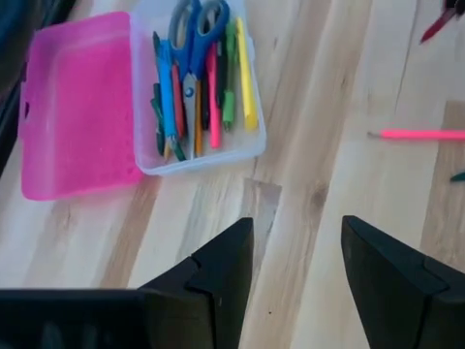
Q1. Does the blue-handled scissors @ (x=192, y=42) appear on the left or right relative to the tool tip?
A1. left

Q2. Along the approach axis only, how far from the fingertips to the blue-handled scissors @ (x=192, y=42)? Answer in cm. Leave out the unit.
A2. 27.9

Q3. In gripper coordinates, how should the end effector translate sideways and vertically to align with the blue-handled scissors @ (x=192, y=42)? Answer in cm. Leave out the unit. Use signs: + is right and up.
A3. (-9.7, 7.8)

